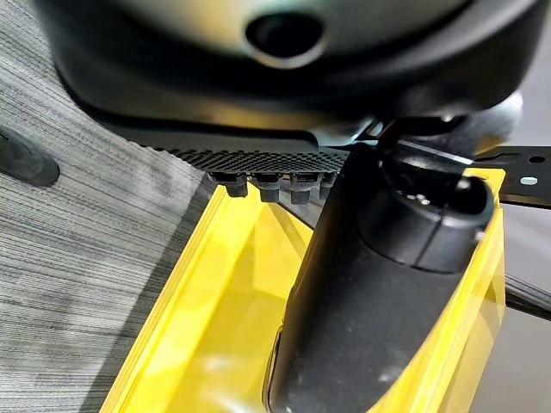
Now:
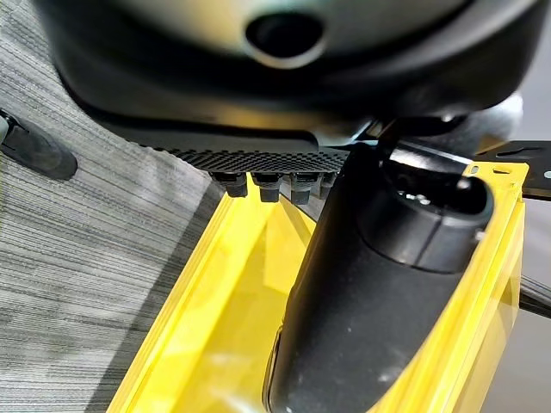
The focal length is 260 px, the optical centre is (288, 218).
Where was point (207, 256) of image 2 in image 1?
[195, 261]
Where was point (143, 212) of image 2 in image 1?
[129, 217]
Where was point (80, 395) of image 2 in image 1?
[70, 403]
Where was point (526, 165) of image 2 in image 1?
[503, 171]
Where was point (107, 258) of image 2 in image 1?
[93, 265]
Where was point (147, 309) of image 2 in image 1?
[136, 315]
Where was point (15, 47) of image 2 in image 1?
out of view
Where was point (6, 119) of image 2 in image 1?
out of view
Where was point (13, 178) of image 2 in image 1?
out of view
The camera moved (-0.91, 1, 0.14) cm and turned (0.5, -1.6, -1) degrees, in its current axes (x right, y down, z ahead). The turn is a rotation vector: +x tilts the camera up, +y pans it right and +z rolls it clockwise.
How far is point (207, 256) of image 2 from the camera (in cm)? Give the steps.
In image 1: (195, 261)
Lens distortion: small
Without the rotation = (195, 261) rotated by (-0.5, 1.6, 1) degrees = (202, 261)
Disparity in x = 202 - 207 = -5 px, too small to triangulate
Depth by eye: about 46.7 cm
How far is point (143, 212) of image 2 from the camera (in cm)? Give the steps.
In image 1: (129, 217)
Lens distortion: small
Without the rotation = (129, 217) rotated by (-0.5, 1.6, 1) degrees = (139, 217)
Disparity in y = 217 - 212 = 5 px, too small to triangulate
Depth by eye: about 55.6 cm
